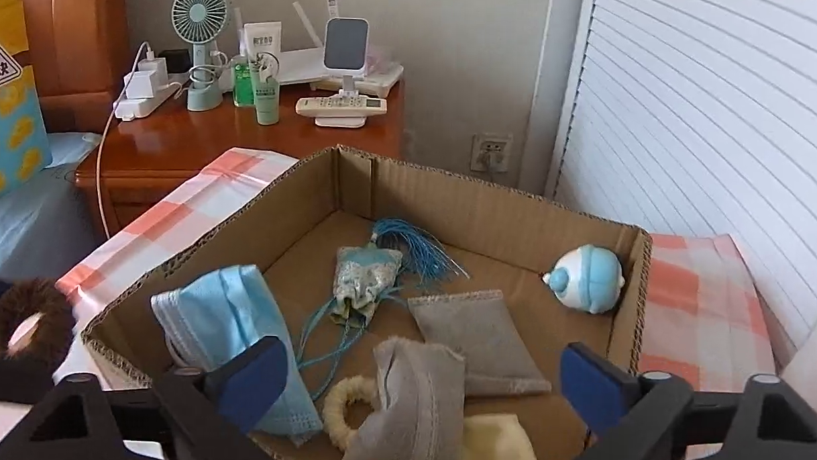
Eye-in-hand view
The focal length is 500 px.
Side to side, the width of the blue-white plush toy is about 47 mm.
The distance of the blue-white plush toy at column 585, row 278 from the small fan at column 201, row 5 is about 709 mm.
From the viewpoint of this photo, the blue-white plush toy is 316 mm away.
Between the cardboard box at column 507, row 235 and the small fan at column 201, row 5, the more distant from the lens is the small fan.
